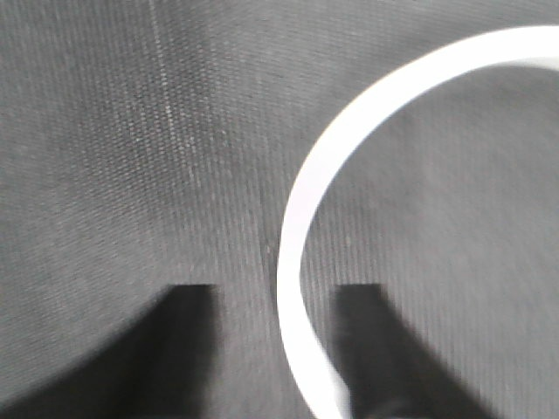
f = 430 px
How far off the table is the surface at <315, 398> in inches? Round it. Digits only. 1
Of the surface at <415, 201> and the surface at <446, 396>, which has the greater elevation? surface at <446, 396>
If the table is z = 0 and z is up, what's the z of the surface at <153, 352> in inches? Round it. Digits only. 3
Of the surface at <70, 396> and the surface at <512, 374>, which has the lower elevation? surface at <512, 374>
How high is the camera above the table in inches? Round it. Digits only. 6
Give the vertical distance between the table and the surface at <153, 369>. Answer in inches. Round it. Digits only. 3
